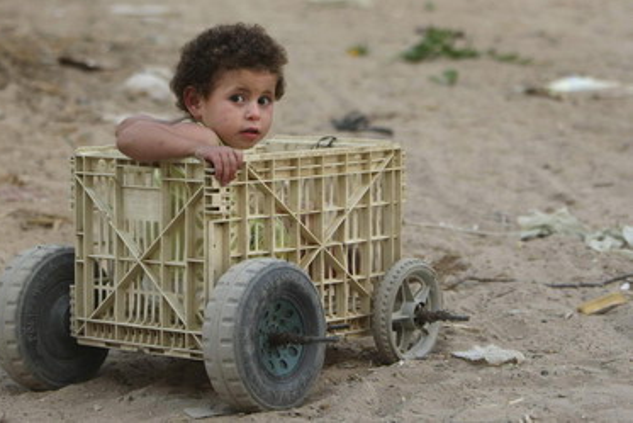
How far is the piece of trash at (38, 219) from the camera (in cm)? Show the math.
Endpoints: (9, 214), (69, 222)
Actual span: about 34.2 cm
Apparent span = sqrt((69 - 9)^2 + (222 - 214)^2) = 61 px
Focal length: about 1370 px
Distance = focal length * actual span / apparent span = 1370 * 34.2 / 61 = 768.1 cm
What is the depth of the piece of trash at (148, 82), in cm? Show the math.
Endpoints: (122, 85), (173, 96)
Actual span: about 40.7 cm
Apparent span = sqrt((173 - 122)^2 + (96 - 85)^2) = 52 px
Distance = focal length * actual span / apparent span = 1370 * 40.7 / 52 = 1072.3 cm
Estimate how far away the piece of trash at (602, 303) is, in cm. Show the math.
Endpoints: (578, 312), (628, 296)
Actual span: about 22.6 cm
Apparent span = sqrt((628 - 578)^2 + (312 - 296)^2) = 52 px
Distance = focal length * actual span / apparent span = 1370 * 22.6 / 52 = 595.4 cm
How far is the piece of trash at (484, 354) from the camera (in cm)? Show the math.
Endpoints: (452, 355), (524, 355)
Actual span: about 27.5 cm
Apparent span = 524 - 452 = 72 px
Distance = focal length * actual span / apparent span = 1370 * 27.5 / 72 = 523.3 cm
